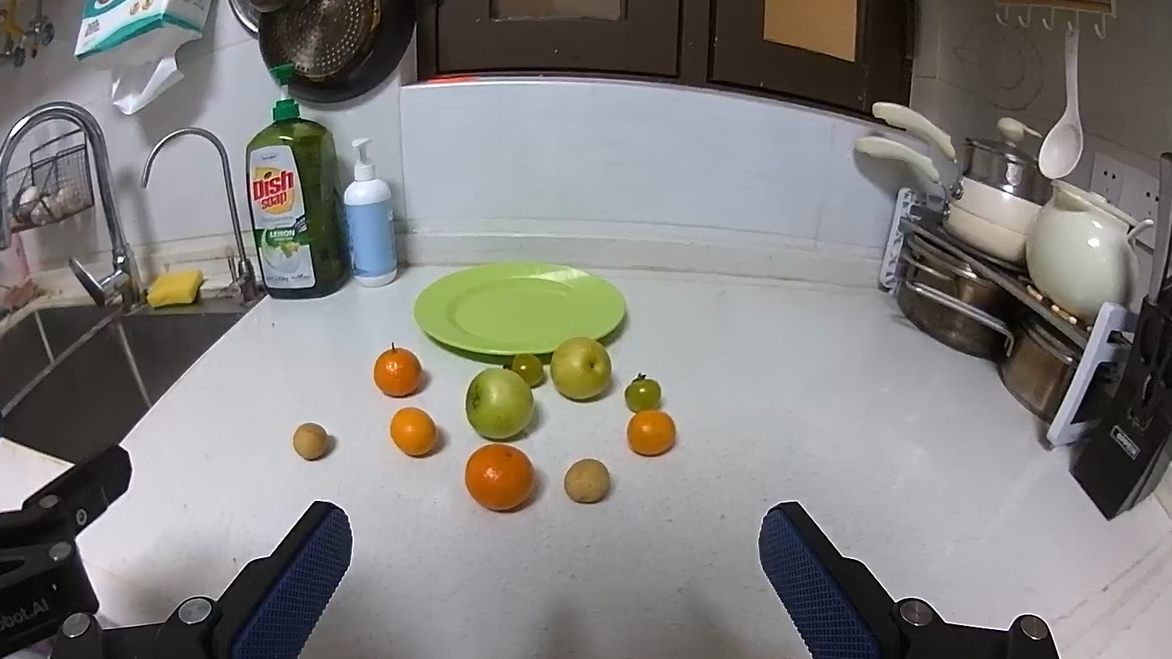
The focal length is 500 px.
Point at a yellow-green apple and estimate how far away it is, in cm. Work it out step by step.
Pixel: (581, 369)
Edges: (581, 337), (581, 401)
Span in the image = 401 - 337 = 64 px
Real span ≈ 5.0 cm
Distance from the camera = focal length · real span / span in the image = 500 · 5.0 / 64 = 39.1 cm
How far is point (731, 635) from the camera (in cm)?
22.4
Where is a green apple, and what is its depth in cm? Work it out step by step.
Pixel: (498, 403)
Edges: (465, 404), (535, 404)
Span in the image = 535 - 465 = 70 px
Real span ≈ 5.0 cm
Distance from the camera = focal length · real span / span in the image = 500 · 5.0 / 70 = 35.7 cm
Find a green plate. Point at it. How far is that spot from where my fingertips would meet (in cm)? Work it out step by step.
Where the fingertips would meet: pixel (559, 494), depth ≈ 12.9 cm
Green plate: pixel (460, 304), depth ≈ 54.6 cm
Ahead = object depth - fingertip depth = 54.6 - 12.9 = 41.7 cm
Right of the fingertips ≈ -10.6 cm
Down from the fingertips ≈ -9.5 cm
Distance = √(ahead² + right² + down²) = √(41.7² + (-10.6)² + (-9.5)²) = 44.1 cm
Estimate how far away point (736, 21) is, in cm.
55.2
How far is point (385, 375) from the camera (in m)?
0.390
